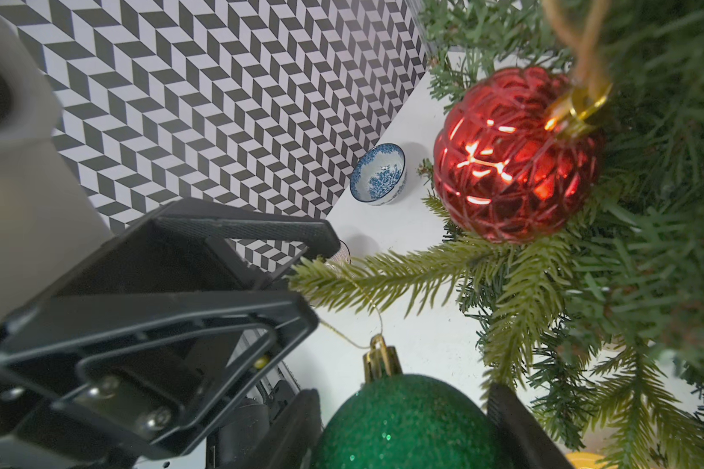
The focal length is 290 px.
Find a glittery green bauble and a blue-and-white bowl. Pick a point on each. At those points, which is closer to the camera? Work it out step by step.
Glittery green bauble: pixel (409, 434), depth ≈ 6.8 cm
Blue-and-white bowl: pixel (378, 177), depth ≈ 62.8 cm
Compare the depths: 6.8 < 62.8
Answer: glittery green bauble
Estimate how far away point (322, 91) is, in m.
0.618
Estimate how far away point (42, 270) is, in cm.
10.0
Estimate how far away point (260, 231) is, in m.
0.125
